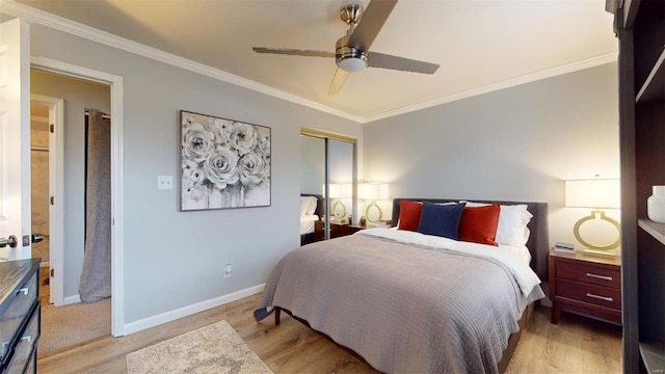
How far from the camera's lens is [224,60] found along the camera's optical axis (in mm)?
2488

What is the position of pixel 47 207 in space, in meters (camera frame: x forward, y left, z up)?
(4.00, 4.32, -0.31)

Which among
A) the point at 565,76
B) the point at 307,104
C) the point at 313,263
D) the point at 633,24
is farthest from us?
the point at 307,104

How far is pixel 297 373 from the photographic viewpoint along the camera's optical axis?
1.73 metres

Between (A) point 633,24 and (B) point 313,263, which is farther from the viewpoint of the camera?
(B) point 313,263

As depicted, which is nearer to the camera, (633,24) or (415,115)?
(633,24)

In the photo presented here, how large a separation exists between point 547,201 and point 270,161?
9.68ft

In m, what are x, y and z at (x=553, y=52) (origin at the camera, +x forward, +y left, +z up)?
(2.30, -1.92, 1.17)

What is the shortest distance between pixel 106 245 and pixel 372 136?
3691mm

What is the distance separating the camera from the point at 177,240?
2453 millimetres

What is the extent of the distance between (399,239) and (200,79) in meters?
2.47

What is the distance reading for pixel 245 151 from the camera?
286cm

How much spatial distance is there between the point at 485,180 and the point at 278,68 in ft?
8.49

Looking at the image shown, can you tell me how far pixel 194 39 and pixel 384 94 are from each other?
213cm

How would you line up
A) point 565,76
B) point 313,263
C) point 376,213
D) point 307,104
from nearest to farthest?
point 313,263, point 565,76, point 307,104, point 376,213

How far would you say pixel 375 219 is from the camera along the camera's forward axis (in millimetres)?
4211

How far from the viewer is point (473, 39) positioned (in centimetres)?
211

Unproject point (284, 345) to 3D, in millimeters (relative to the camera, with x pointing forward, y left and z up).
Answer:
(2027, 370, -1214)

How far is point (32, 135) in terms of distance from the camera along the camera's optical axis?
154 inches

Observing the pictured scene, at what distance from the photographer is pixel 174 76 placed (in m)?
2.44

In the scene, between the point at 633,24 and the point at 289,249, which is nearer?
the point at 633,24

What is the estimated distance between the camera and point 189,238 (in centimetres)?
253

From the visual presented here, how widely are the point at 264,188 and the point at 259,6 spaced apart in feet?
5.91
